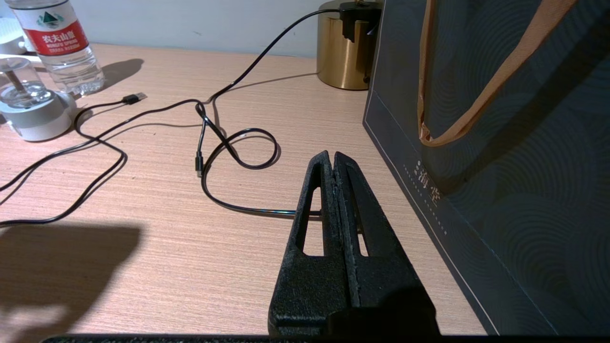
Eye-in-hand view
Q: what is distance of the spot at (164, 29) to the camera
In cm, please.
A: 57.7 cm
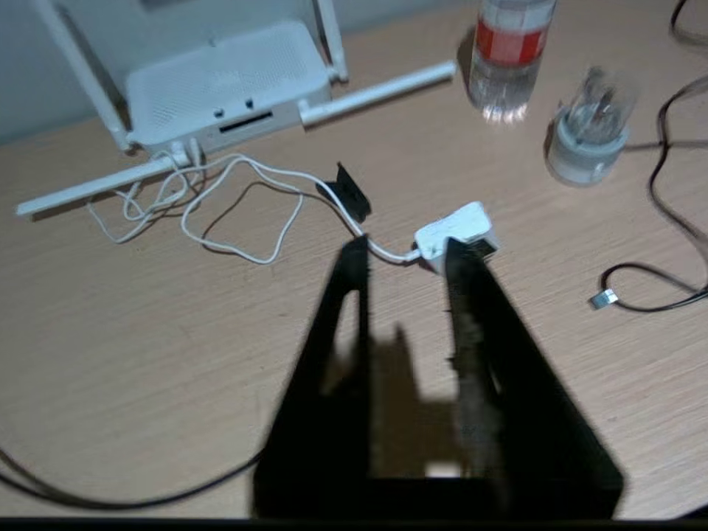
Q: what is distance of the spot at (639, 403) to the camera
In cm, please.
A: 34.4 cm
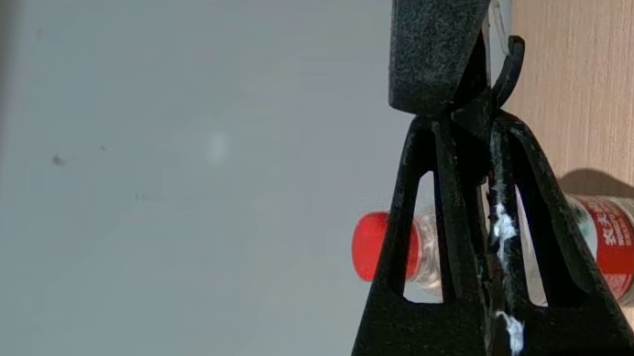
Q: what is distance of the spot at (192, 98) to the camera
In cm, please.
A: 44.0 cm
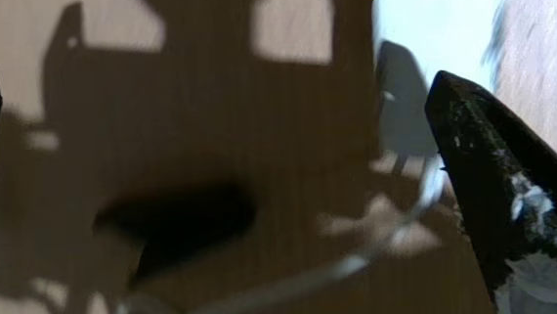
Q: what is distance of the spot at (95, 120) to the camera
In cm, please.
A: 27.9 cm
